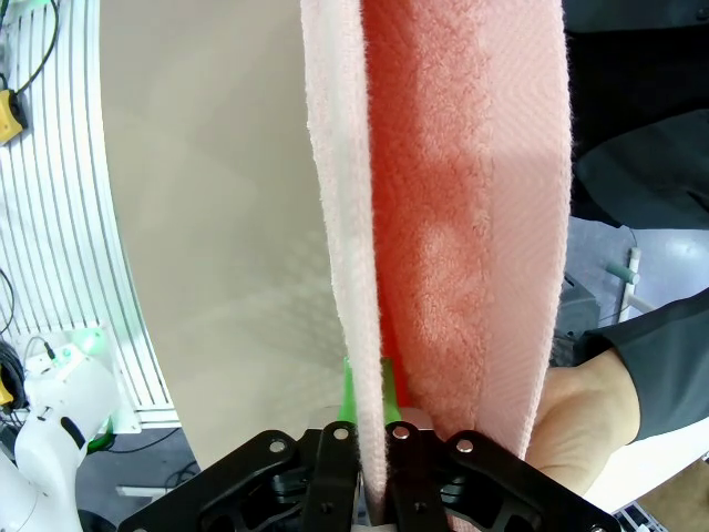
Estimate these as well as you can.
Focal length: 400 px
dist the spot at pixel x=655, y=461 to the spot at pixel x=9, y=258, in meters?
around 1.680 meters
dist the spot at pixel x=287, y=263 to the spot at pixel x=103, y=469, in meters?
around 1.875 meters
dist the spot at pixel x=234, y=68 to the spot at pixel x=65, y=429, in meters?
around 0.564 meters
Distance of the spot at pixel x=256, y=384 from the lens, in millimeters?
around 535 millimeters
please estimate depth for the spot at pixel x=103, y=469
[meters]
around 1.555 meters
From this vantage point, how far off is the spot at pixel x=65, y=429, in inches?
around 18.3 inches
